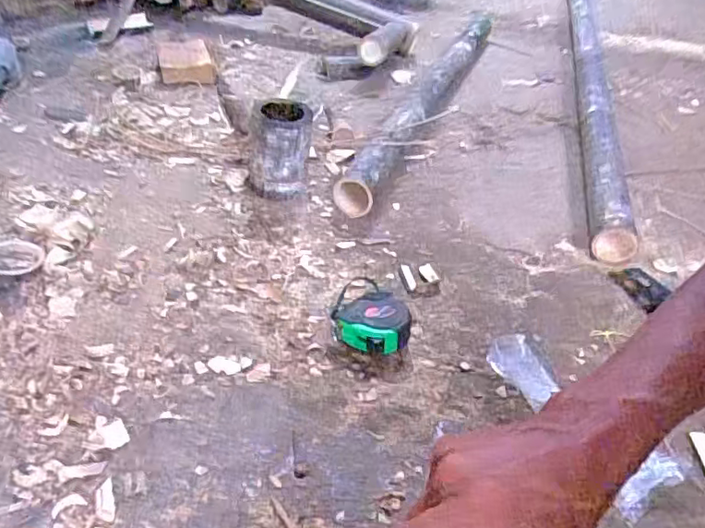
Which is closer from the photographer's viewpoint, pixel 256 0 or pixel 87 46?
pixel 87 46

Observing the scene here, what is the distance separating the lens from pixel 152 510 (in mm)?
511

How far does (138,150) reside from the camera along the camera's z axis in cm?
98.7

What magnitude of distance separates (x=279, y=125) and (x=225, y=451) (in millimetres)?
483

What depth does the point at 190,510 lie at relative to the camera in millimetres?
517

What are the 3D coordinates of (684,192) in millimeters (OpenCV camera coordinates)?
(619, -134, 1095)

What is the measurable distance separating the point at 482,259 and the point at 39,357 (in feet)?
1.979

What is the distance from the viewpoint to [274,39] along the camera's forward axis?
5.009 feet

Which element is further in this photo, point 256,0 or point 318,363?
point 256,0

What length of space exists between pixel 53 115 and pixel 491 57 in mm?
1093

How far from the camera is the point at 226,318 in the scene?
0.719m

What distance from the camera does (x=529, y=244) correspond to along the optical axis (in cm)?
91.0

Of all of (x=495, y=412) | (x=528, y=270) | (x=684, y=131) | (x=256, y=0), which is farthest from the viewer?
(x=256, y=0)

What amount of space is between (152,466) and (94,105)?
0.805 metres

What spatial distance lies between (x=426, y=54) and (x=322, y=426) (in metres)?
1.183

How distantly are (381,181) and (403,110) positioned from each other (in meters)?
0.207

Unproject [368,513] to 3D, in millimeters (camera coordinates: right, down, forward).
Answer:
(15, 230, 537)

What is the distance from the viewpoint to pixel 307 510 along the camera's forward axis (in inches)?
20.95

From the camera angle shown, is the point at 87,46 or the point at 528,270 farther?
the point at 87,46

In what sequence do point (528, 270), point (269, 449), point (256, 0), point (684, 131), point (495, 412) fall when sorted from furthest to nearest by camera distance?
point (256, 0)
point (684, 131)
point (528, 270)
point (495, 412)
point (269, 449)

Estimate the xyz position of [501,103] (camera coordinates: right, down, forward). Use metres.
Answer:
(0.340, -0.366, 1.317)

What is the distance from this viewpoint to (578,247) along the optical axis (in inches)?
36.14

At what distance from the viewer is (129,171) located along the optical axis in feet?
3.097
